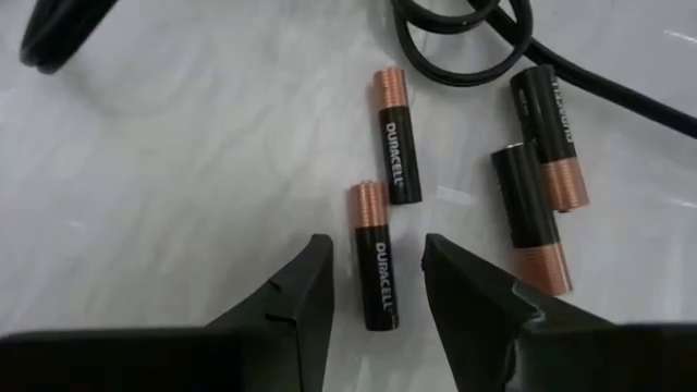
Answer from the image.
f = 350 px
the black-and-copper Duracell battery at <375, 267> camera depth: 10.6 centimeters.
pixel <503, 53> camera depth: 12.8 centimeters.
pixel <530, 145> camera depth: 11.5 centimeters.
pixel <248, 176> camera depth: 10.9 centimeters.
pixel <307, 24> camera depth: 11.8 centimeters.
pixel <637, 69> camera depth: 13.9 centimeters.
